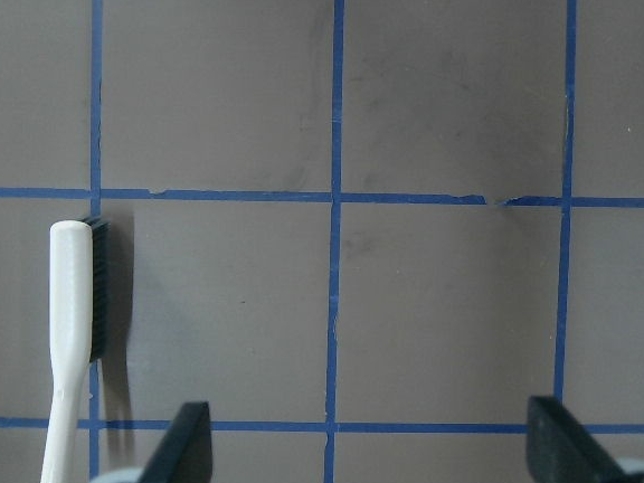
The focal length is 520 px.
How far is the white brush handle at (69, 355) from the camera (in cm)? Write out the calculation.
Real size ≈ 3.3 cm
Endpoints: (51, 355), (88, 356)
Size in pixels = √((88 - 51)² + (356 - 355)²) = 37 px
Distance from the camera = focal length · real size / size in pixels = 520 · 3.3 / 37 = 46.4 cm
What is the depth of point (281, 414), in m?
0.534
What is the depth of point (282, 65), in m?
0.516
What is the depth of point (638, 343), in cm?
53.5
